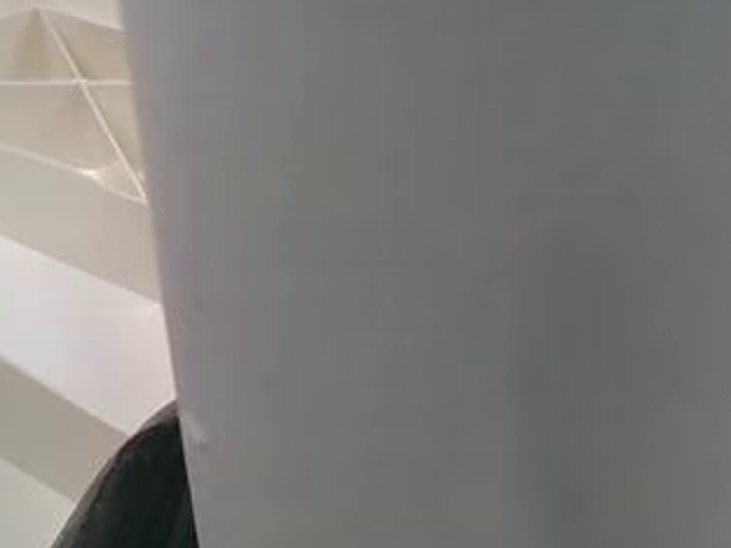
Prompt: Camera-to-spot at pixel (385, 537) range?
Response: About 51 millimeters.

Prompt: How far is the spot at pixel (151, 525) away from the spot at pixel (322, 469)?
Response: About 16 millimeters.

Prompt: Compute the norm of the vector from the spot at pixel (209, 544) to the spot at pixel (132, 542).
Response: About 6 millimeters.

Prompt: Where along the depth axis is the spot at pixel (322, 469), counting from the camera?
Response: About 51 millimeters.

Prompt: What's the z-distance of the spot at pixel (127, 521) from the camera?
Response: About 62 millimeters.

